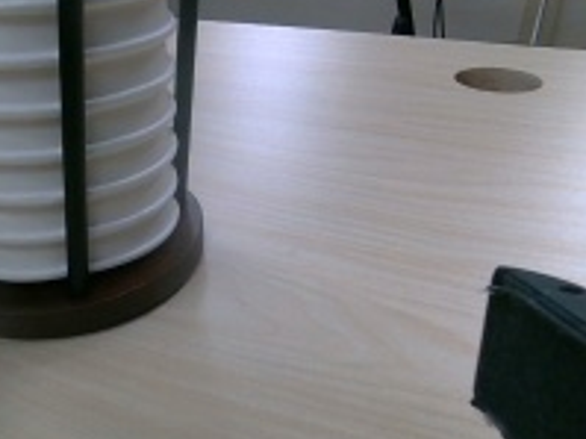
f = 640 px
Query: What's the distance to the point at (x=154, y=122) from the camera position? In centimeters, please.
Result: 19.9 centimeters
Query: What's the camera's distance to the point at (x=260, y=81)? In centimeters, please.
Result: 41.9 centimeters
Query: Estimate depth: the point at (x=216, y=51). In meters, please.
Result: 0.475 meters
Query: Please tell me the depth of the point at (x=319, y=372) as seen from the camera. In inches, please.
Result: 7.5 inches
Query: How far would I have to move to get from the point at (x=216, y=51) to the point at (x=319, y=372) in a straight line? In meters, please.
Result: 0.337 meters
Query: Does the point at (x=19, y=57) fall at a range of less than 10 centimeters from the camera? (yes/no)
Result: No
